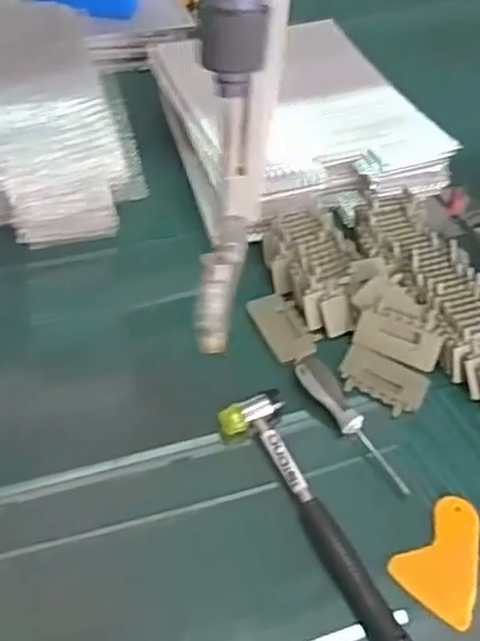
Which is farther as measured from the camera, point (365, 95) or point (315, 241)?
point (365, 95)

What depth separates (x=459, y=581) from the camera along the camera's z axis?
581 mm

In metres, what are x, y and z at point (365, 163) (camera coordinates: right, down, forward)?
(0.149, -0.187, 0.782)

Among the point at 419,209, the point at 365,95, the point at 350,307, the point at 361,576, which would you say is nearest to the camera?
the point at 361,576

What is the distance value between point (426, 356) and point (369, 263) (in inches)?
4.47

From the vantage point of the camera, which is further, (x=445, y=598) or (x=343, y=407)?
(x=343, y=407)

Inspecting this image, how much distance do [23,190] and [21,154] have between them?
39 mm

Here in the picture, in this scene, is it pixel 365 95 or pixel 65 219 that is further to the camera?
pixel 365 95

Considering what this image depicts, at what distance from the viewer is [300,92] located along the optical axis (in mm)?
940

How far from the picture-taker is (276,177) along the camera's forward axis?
0.73 m

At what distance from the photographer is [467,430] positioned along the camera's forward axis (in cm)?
91.9

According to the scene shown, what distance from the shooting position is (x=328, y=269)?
0.73 metres

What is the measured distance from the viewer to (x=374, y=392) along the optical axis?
2.237 ft

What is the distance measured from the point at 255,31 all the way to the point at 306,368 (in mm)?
457

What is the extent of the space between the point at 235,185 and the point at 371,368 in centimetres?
40.9

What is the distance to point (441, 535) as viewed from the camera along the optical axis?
0.61 metres

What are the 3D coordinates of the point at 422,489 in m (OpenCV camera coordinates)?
(0.273, 0.247, 1.047)

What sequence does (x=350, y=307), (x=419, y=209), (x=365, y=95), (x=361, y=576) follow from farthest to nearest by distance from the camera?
(x=365, y=95), (x=419, y=209), (x=350, y=307), (x=361, y=576)

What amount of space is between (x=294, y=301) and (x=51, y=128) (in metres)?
0.31

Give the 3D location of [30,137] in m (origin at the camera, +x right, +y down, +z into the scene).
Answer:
(-0.191, -0.167, 0.602)

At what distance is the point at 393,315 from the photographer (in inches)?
27.86

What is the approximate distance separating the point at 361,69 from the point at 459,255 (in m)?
0.34

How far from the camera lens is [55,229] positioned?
76.8 centimetres
